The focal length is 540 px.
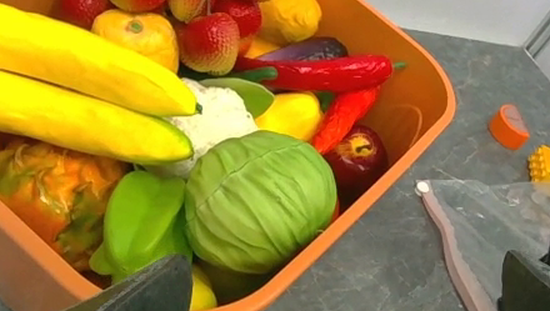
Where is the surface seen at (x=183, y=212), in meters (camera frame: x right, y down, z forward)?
(-0.053, 0.035, 0.329)

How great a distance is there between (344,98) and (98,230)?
0.802 ft

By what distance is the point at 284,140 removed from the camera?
0.330 m

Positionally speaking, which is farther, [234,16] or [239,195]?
[234,16]

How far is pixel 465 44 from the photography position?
922 mm

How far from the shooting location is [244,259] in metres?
0.309

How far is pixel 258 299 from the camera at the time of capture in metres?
0.276

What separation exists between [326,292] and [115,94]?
26.9 centimetres

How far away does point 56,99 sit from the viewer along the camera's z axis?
0.331 meters

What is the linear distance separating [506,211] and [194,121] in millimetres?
437

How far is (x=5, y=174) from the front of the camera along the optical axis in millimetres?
340

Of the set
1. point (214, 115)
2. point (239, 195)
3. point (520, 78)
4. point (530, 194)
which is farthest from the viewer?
point (520, 78)

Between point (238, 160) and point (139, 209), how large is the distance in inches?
2.45

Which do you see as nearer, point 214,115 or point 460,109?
point 214,115

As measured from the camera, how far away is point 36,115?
328 millimetres

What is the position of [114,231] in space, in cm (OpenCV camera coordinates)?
(-8.4, 4.1, 30.0)

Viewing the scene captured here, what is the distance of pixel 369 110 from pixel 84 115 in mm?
303

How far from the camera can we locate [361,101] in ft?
1.627

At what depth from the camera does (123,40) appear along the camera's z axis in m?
0.377

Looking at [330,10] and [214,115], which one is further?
[330,10]

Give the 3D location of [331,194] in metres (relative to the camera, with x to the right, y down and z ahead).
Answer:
(0.036, 0.024, 0.331)

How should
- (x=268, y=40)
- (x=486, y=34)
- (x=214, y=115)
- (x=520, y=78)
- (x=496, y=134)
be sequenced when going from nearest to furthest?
(x=214, y=115), (x=268, y=40), (x=496, y=134), (x=520, y=78), (x=486, y=34)

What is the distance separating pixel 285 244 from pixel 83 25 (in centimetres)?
21.9
